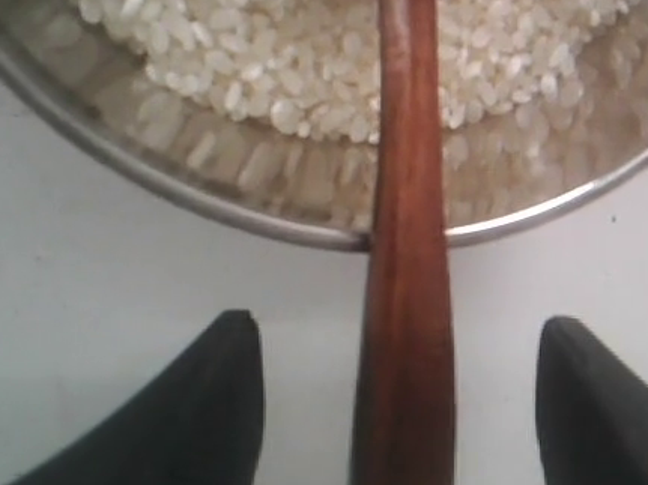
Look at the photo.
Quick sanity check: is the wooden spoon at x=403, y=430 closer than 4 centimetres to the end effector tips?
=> yes
